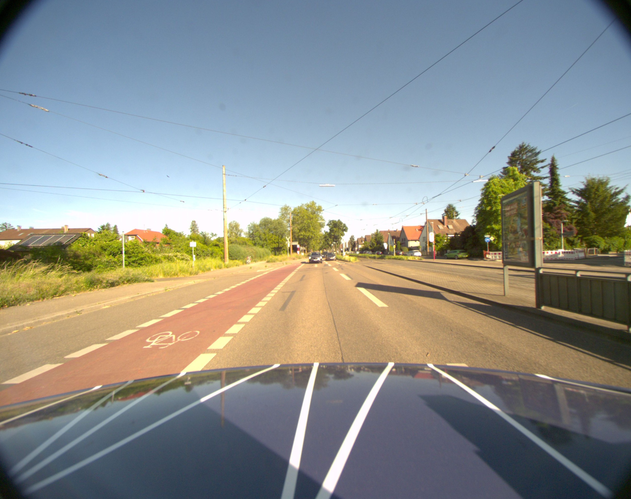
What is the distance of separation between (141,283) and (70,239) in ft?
61.9

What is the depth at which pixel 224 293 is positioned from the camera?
30.5ft

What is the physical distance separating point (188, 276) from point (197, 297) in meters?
8.33

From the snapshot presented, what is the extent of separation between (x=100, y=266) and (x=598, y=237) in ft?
193

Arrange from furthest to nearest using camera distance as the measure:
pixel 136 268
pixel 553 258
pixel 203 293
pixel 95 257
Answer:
pixel 553 258, pixel 136 268, pixel 95 257, pixel 203 293

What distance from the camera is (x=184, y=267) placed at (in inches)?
634

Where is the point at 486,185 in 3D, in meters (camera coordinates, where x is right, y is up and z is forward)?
(23.65, 9.19, 30.84)

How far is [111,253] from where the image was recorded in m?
15.8

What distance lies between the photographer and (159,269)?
51.3 ft

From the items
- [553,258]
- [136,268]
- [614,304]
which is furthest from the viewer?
[553,258]

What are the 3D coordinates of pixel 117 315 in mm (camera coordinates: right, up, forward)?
(-5799, -1837, 6465)

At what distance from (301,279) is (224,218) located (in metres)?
13.7

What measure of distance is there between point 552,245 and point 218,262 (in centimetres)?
4002

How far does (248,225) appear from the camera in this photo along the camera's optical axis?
54078mm

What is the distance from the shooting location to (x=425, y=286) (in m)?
9.51

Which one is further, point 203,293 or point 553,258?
point 553,258

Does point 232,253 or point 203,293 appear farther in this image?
point 232,253

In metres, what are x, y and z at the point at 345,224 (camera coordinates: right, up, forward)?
(6.78, 6.50, 53.14)

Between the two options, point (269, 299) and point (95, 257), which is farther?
point (95, 257)

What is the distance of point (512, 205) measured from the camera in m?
5.83

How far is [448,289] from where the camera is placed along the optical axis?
8.47 metres

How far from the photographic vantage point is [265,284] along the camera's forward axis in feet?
37.7

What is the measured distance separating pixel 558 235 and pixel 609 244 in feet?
52.5
